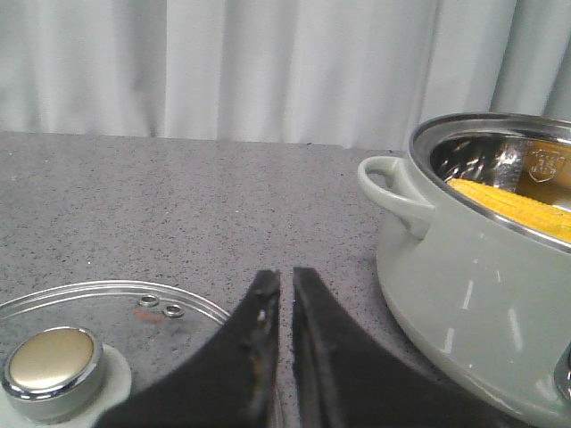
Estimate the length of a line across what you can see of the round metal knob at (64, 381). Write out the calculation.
Physical size ≈ 4.4 cm
Opposite edges: (25, 342), (86, 403)
Size in the image = √((86 - 25)² + (403 - 342)²) = 86 px
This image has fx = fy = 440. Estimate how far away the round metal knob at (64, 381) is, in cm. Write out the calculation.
Distance = focal length × physical size / size in the image = 440 × 4.4 / 86 = 22.5 cm
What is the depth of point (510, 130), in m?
0.402
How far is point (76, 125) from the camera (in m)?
0.644
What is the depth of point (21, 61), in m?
0.600
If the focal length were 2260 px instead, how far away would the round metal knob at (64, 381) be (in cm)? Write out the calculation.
Distance = focal length × physical size / size in the image = 2260 × 4.4 / 86 = 115.6 cm
